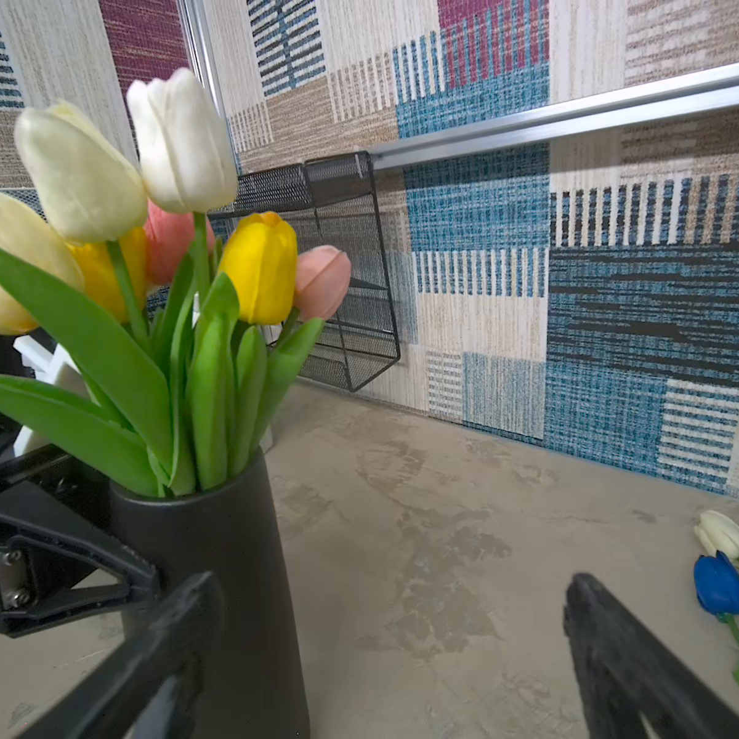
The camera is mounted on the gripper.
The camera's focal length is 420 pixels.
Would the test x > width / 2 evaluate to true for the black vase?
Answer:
no
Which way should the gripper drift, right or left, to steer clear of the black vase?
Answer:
right
